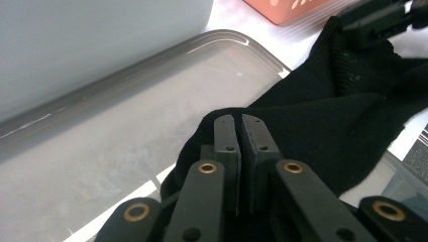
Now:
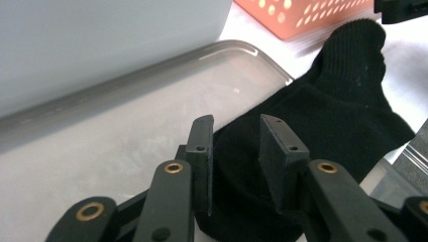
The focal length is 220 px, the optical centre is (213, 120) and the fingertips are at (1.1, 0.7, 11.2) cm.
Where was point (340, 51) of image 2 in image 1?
[337, 41]
